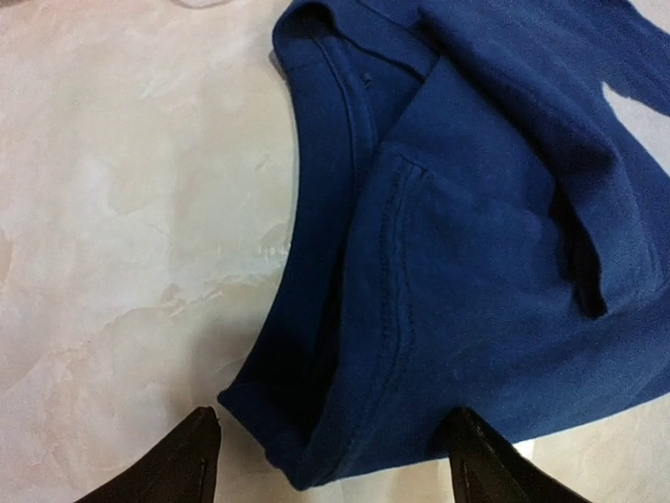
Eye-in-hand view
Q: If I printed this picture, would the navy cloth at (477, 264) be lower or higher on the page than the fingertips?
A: higher
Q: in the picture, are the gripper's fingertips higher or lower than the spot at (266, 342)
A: lower
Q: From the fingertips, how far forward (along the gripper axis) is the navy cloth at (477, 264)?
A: approximately 35 millimetres
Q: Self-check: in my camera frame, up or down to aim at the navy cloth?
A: up
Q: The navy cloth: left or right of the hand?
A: right
